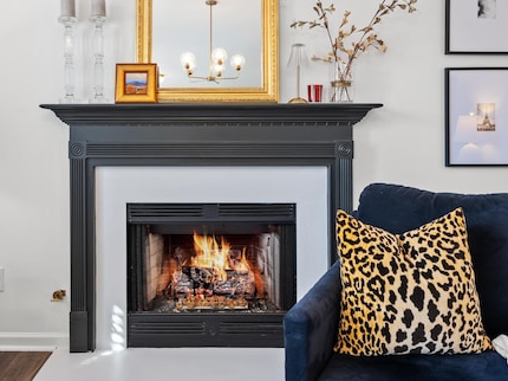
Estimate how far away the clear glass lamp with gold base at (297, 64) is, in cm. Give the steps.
Endpoints: (297, 42), (298, 103)
Physical size ≈ 30.4 cm
Size in the image = sqrt((298 - 297)^2 + (103 - 42)^2) = 61 px
Focal length ≈ 540 px
Distance = focal length * physical size / size in the image = 540 * 30.4 / 61 = 269.1 cm
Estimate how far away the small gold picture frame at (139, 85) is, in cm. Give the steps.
Endpoints: (114, 83), (158, 83)
Physical size ≈ 21.5 cm
Size in the image = 158 - 114 = 44 px
Distance = focal length * physical size / size in the image = 540 * 21.5 / 44 = 263.9 cm
